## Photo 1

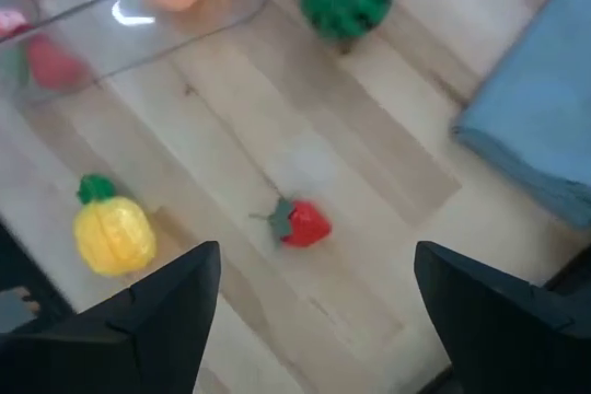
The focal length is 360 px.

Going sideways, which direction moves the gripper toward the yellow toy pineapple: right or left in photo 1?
left

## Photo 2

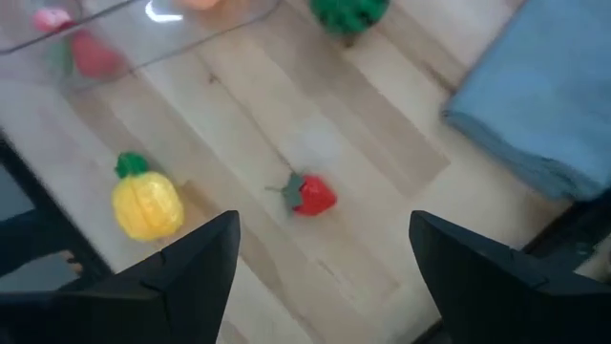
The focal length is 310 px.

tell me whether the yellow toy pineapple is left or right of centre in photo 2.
left

